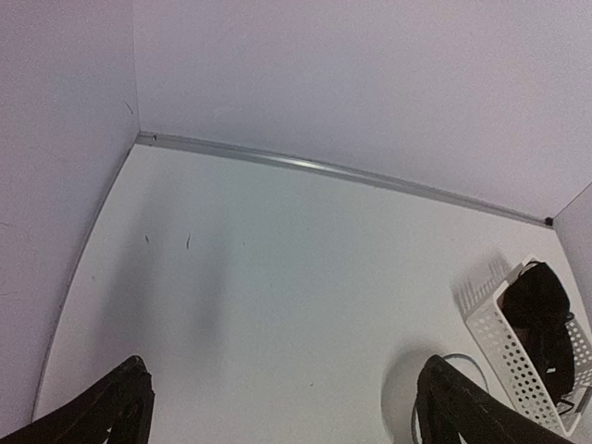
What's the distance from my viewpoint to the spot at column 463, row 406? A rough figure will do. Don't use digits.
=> seven centimetres
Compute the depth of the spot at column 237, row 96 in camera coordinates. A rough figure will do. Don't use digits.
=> fifty-three centimetres
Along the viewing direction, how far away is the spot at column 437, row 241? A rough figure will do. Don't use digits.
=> fifty-six centimetres
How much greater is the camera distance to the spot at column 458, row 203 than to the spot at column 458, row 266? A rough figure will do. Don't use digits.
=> twelve centimetres
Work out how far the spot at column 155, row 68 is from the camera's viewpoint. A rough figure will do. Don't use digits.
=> forty-eight centimetres
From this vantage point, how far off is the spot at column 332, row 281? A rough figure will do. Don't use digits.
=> forty-six centimetres
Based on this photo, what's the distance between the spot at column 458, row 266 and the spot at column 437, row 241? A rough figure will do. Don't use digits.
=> six centimetres
